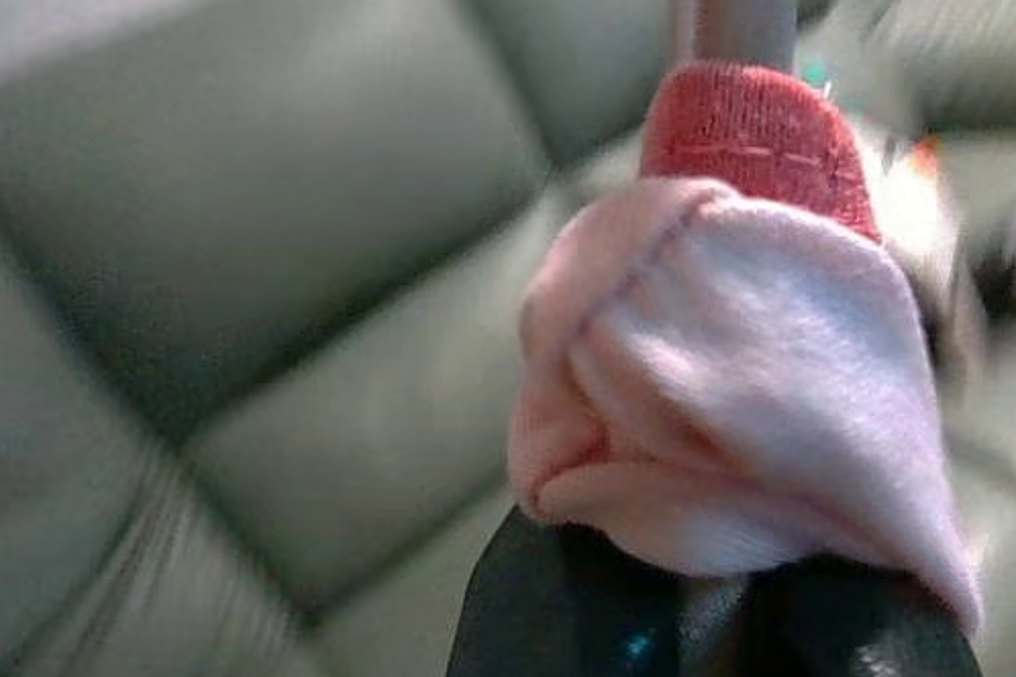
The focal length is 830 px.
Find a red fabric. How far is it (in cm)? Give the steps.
Position in the image: (753, 127)
Endpoints: (651, 106), (861, 166)
Size in the image = √((861 - 651)² + (166 - 106)²) = 218 px
Physical size ≈ 2.1 cm
Depth = focal length · physical size / size in the image = 830 · 2.1 / 218 = 8.0 cm
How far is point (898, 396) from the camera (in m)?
0.064
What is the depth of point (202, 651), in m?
0.788
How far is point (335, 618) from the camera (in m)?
0.832
